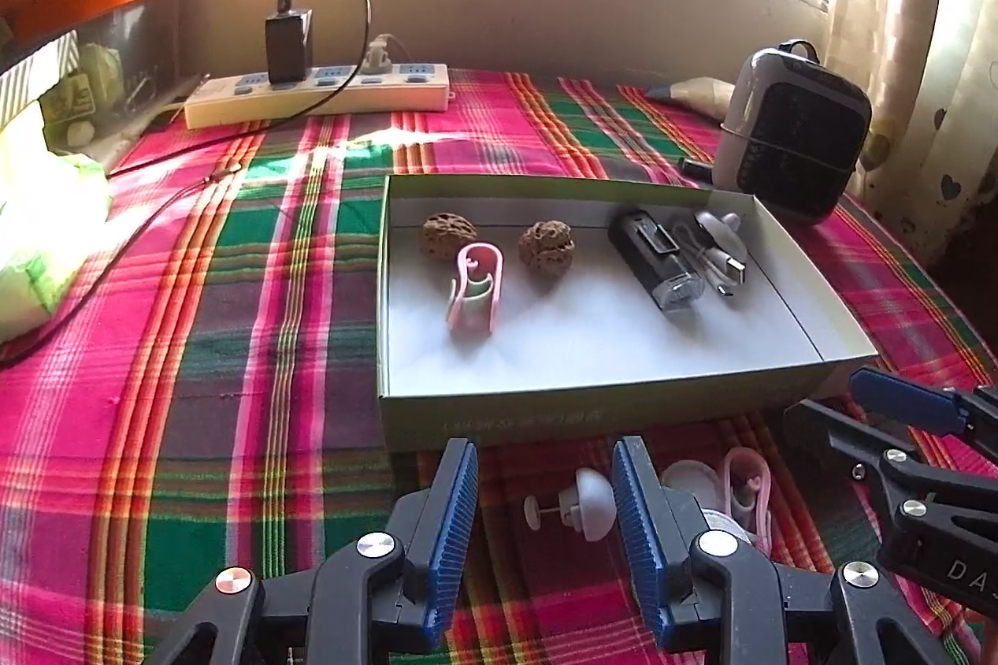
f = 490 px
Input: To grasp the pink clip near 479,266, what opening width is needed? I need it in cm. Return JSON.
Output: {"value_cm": 2.3}
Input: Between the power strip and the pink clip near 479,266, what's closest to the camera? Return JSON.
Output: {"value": "pink clip"}
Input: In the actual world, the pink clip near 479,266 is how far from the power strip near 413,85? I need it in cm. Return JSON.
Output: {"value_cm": 24.3}
